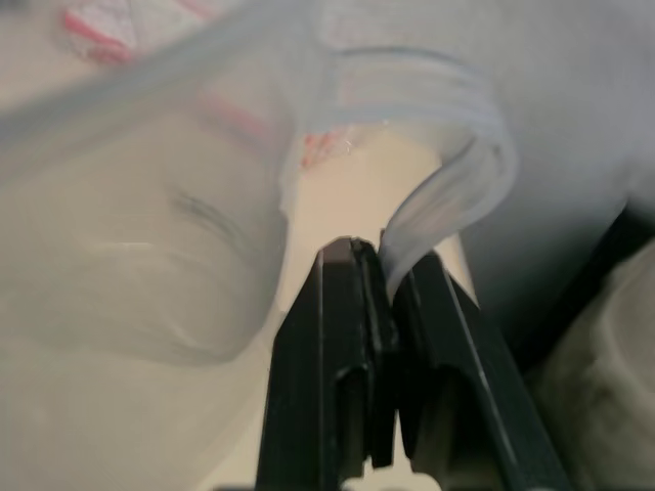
Query: For my depth test, please say which of point x=355, y=263 and point x=567, y=230 is the farther object.
[1] point x=567, y=230
[2] point x=355, y=263
Result: 1
Query: For my depth test, please say which of point x=360, y=275 and point x=548, y=252 is the farther object.
[1] point x=360, y=275
[2] point x=548, y=252
Result: 2
Query: Say the depth of point x=292, y=328.
[1] 261 millimetres
[2] 31 millimetres
[3] 63 millimetres
[4] 129 millimetres
Result: 3
Query: Depth estimate for point x=416, y=306, please.
[1] 93 millimetres
[2] 63 millimetres
[3] 137 millimetres
[4] 201 millimetres
Result: 2
Query: If I'm looking through this camera, how far away is point x=469, y=306?
[1] 526 millimetres
[2] 63 millimetres
[3] 128 millimetres
[4] 260 millimetres
Result: 2
Query: how far apart point x=567, y=230 and point x=360, y=275
[1] 436 millimetres
[2] 1655 millimetres
[3] 850 millimetres
Result: 3
